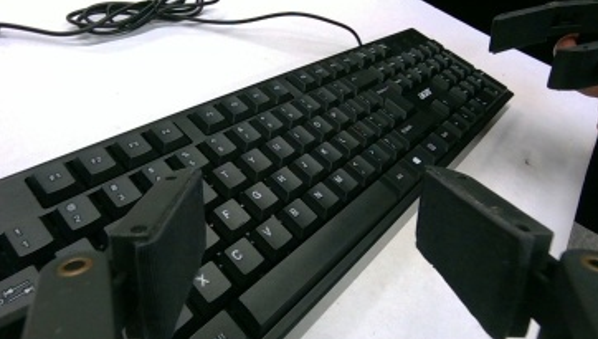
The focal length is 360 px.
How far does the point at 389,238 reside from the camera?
0.212 m

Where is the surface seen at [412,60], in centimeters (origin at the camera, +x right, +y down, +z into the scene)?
(10.5, -10.2, 33.6)

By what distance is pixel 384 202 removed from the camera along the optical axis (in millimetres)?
205

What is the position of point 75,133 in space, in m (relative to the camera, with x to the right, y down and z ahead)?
(-0.128, -0.021, 0.199)

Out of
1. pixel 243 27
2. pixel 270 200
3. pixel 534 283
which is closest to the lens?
pixel 534 283

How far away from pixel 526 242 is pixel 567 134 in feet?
1.244

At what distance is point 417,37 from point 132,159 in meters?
0.327

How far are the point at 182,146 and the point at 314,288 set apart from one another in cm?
10.0

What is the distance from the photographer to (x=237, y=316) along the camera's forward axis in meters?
0.143

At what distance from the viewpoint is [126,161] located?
17.0 centimetres

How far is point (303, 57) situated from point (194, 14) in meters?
0.107

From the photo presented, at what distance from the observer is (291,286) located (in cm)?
15.5

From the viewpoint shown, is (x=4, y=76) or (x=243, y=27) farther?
(x=243, y=27)

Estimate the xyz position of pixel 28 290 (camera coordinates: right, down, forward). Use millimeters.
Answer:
(-96, 43, 122)

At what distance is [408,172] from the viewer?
0.752 feet

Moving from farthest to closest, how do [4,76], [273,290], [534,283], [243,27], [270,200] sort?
[243,27] → [4,76] → [270,200] → [273,290] → [534,283]

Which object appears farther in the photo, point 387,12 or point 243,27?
point 387,12

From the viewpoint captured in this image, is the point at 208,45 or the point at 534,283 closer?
the point at 534,283

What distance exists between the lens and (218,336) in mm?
132

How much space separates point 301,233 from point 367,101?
0.132 metres

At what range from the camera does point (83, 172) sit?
0.160m

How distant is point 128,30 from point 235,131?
15.2cm

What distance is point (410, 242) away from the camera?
21.5 cm
